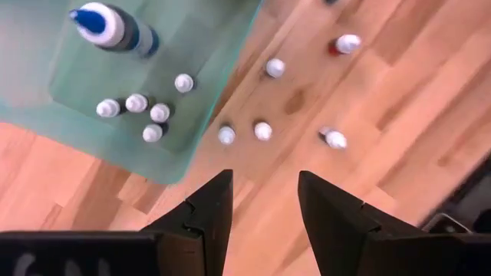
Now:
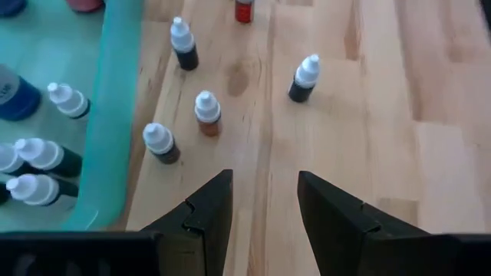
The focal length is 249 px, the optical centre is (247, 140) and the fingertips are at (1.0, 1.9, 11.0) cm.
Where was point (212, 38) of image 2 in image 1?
[298, 57]
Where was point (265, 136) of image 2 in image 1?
[286, 151]
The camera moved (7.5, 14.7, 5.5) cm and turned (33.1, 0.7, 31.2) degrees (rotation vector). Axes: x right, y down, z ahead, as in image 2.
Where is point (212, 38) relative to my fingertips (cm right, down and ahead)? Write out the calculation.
In image 1: (298, 57)
Lens distortion: small
With the camera's turn undone = (298, 57) rotated by (-33.1, -0.7, -31.2) degrees = (283, 185)
Shift in y = 185 − 38 = 147 px
Pixels from centre = 185 − 140 = 45 px
Depth = (focal length × move down − pixels from centre × move ahead) / shift = (249 × 14.7 − 45 × 5.5) / 147 = (3660.3 − 247.5) / 147 = 3412.8 / 147 = 23.2 cm
Right of the camera = (x − centre x) × depth / focal length = (212 − 247) × 23.2 / 249 = -3.3 cm
Down from the camera = (y − centre y) × depth / focal length = (38 − 140) × 23.2 / 249 = -9.5 cm
From the fingertips = (right, down, depth) − fingertips = (-3.3, -9.5, 23.2) − (1.0, 1.9, 11.0) = (-4.3, -11.4, 12.2) cm
Would the fingertips close on that exact spot? no
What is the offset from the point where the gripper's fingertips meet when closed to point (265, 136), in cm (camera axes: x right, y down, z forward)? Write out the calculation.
In image 1: (286, 151)
Lens distortion: small
With the camera's turn undone = (286, 151) rotated by (-33.1, -0.7, -31.2) degrees = (334, 281)
Shift in y = 281 − 136 = 145 px
Pixels from centre = 281 − 140 = 141 px
Depth = (focal length × move down − pixels from centre × move ahead) / shift = (249 × 14.7 − 141 × 5.5) / 145 = (3660.3 − 775.5) / 145 = 2884.8 / 145 = 19.9 cm
Right of the camera = (x − centre x) × depth / focal length = (265 − 247) × 19.9 / 249 = 1.4 cm
Down from the camera = (y − centre y) × depth / focal length = (136 − 140) × 19.9 / 249 = -0.3 cm
From the fingertips = (right, down, depth) − fingertips = (1.4, -0.3, 19.9) − (1.0, 1.9, 11.0) = (0.4, -2.2, 8.9) cm
Would the fingertips close on that exact spot? no
